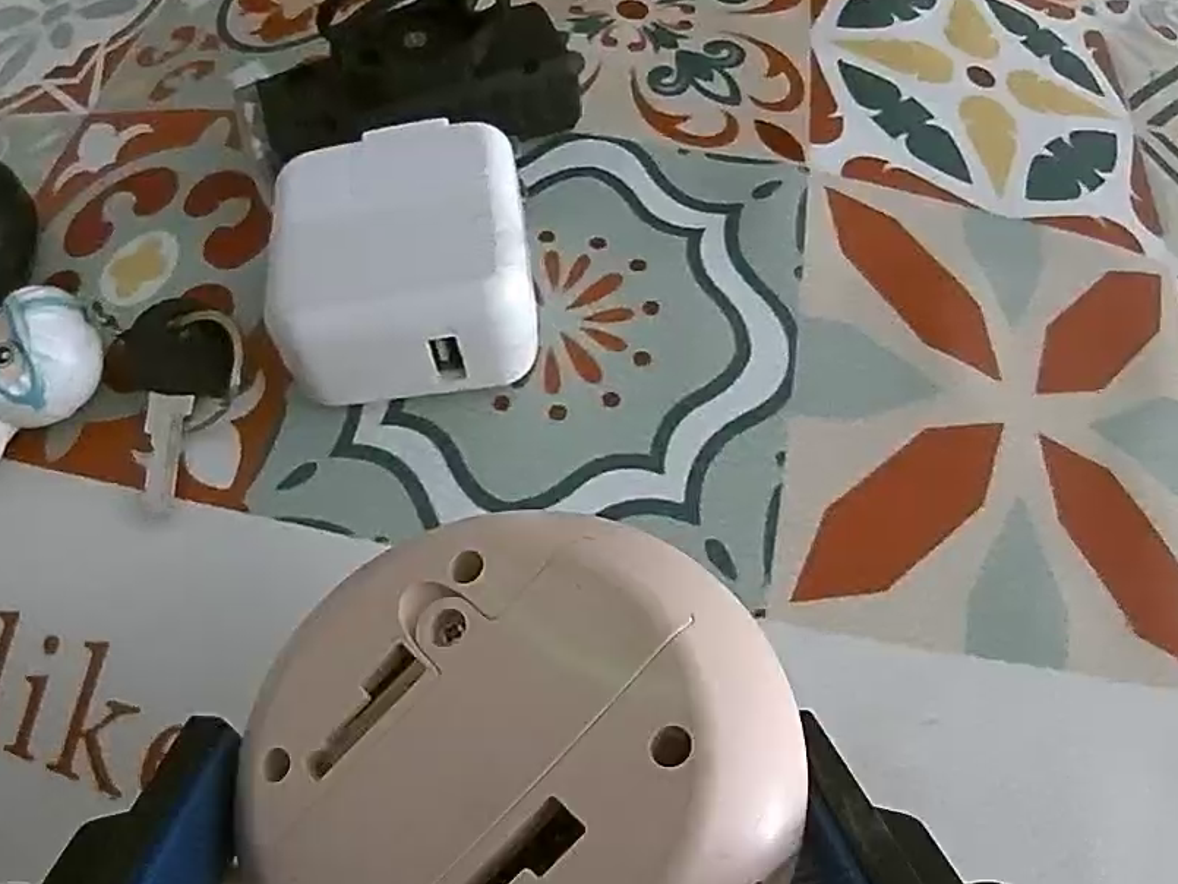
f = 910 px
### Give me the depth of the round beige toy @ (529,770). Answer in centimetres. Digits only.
9.1

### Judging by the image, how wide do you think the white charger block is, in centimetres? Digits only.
4.3

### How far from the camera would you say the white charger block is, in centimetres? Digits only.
14.1

